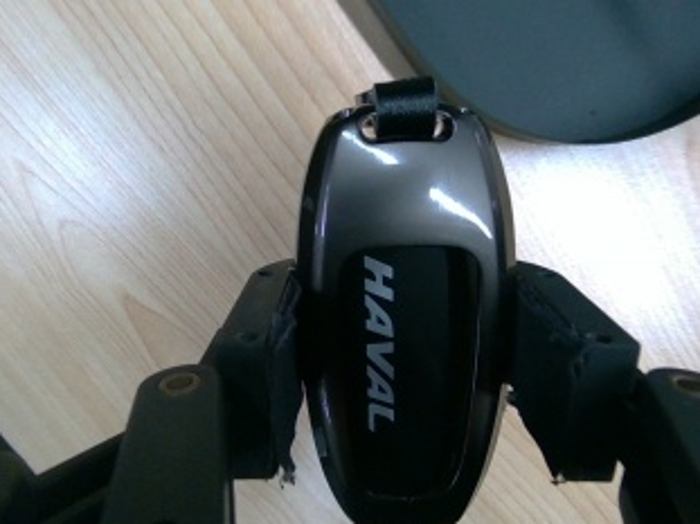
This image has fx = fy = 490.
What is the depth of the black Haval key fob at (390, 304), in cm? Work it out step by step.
Physical size ≈ 3.6 cm
Endpoints: (302, 304), (503, 304)
Size in pixels = 503 - 302 = 201 px
Distance from the camera = focal length * physical size / size in pixels = 490 * 3.6 / 201 = 8.8 cm
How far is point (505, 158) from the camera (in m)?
0.198
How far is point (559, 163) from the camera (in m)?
0.197
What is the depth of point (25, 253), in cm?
22.2
